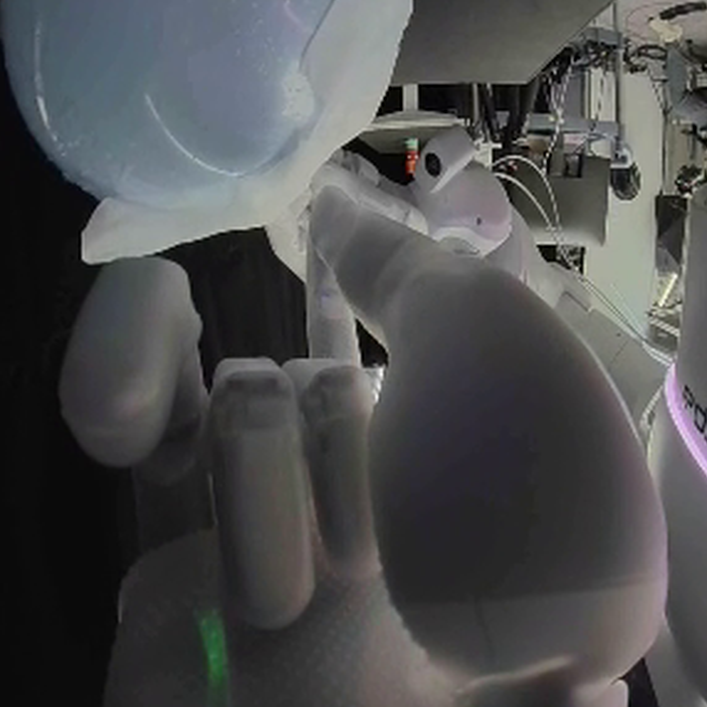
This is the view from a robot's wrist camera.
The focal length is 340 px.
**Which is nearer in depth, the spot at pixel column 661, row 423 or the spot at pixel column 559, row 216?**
the spot at pixel column 661, row 423

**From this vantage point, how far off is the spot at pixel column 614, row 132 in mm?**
938 millimeters

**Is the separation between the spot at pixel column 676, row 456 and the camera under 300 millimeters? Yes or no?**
yes

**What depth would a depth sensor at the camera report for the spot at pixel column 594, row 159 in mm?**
1076 millimeters

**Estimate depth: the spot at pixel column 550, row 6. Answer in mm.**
246 millimeters

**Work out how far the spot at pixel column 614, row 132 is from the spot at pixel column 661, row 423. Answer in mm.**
1312 millimeters

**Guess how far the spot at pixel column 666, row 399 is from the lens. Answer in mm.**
191 millimeters

